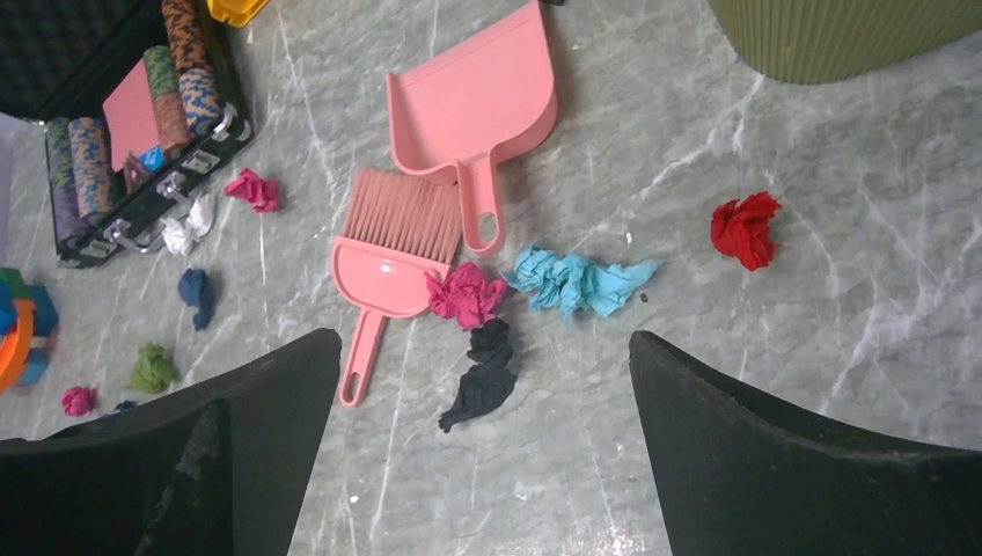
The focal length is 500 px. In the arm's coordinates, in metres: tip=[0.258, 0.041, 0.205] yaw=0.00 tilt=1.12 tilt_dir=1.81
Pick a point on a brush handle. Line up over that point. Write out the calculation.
Brush handle: pixel (352, 388)
Where the gripper would land: (626, 357)
Offset right in the image ≈ -0.224 m
Offset up in the image ≈ -0.023 m
Image right, in the arm's axes = (cos(yaw), sin(yaw)) = (cos(0.00), sin(0.00)) = (1.000, 0.000)
Image up, in the arm's axes = (-sin(yaw), cos(yaw)) = (0.000, 1.000)
Move = offset right * image right + offset up * image up = -0.224 * (1.000, 0.000) + (-0.023) * (0.000, 1.000) = (-0.224, -0.023) m
New position = tip + move = (0.258, 0.041) + (-0.224, -0.023) = (0.034, 0.018) m
Distance to move = sqrt((-0.224)^2 + (-0.023)^2) = 0.225 m
Lined up before moving (within 0.02 m)? 0.225 >= 0.02, so no
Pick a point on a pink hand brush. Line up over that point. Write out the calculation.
Pink hand brush: pixel (397, 243)
Where the gripper would land: (626, 357)
Offset right in the image ≈ -0.178 m
Offset up in the image ≈ 0.093 m
Image right, in the arm's axes = (cos(yaw), sin(yaw)) = (cos(0.00), sin(0.00)) = (1.000, 0.000)
Image up, in the arm's axes = (-sin(yaw), cos(yaw)) = (0.000, 1.000)
Move = offset right * image right + offset up * image up = -0.178 * (1.000, 0.000) + 0.093 * (0.000, 1.000) = (-0.178, 0.093) m
New position = tip + move = (0.258, 0.041) + (-0.178, 0.093) = (0.080, 0.134) m
Distance to move = sqrt((-0.178)^2 + 0.093^2) = 0.201 m
Lined up before moving (within 0.02 m)? 0.201 >= 0.02, so no
